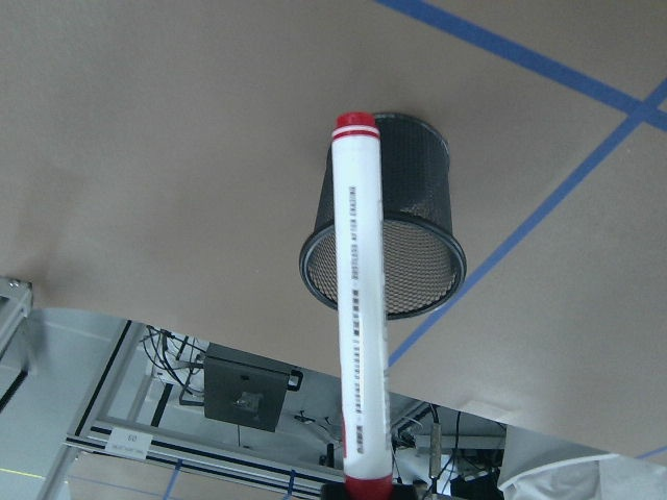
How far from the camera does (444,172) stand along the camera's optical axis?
0.960 ft

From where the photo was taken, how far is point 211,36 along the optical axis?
0.288m

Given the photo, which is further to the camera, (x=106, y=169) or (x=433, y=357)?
(x=433, y=357)

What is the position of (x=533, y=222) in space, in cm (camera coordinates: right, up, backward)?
(15.1, 2.3, -36.7)

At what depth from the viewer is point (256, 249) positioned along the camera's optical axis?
0.428m

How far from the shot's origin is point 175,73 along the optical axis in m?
0.309

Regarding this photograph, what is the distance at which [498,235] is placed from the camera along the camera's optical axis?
0.382 metres

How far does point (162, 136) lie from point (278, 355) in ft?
0.998

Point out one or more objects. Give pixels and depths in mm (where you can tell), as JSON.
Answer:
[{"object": "red pen", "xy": [357, 311], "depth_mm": 138}, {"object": "mesh cup", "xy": [417, 260]}]

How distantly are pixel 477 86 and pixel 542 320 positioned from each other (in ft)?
0.846

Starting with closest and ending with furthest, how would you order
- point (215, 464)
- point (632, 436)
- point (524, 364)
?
point (524, 364), point (632, 436), point (215, 464)

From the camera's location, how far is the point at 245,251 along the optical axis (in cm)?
43.2

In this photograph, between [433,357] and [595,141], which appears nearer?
[595,141]

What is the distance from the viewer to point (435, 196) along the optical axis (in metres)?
0.263

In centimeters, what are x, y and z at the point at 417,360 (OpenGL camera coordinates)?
(9.4, -12.2, -54.0)

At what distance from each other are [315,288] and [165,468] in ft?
3.129

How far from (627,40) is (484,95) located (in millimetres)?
79

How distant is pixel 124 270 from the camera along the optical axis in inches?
18.67
